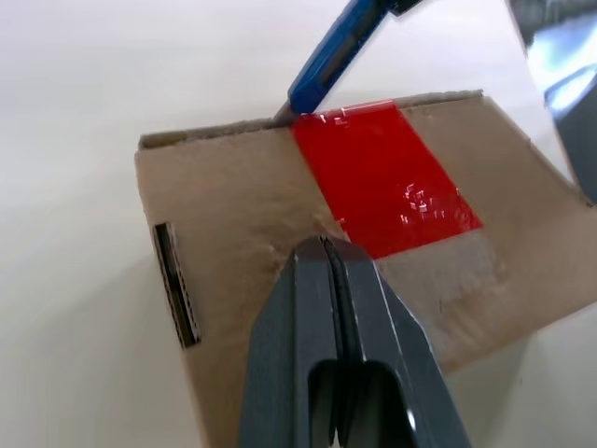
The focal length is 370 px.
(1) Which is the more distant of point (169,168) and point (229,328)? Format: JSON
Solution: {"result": "point (169,168)"}
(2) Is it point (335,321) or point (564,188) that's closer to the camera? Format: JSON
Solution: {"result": "point (335,321)"}
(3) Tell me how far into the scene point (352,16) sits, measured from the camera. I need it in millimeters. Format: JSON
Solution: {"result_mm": 131}
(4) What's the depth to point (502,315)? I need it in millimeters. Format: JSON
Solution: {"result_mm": 108}
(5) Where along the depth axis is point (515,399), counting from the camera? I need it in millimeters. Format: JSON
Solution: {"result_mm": 135}
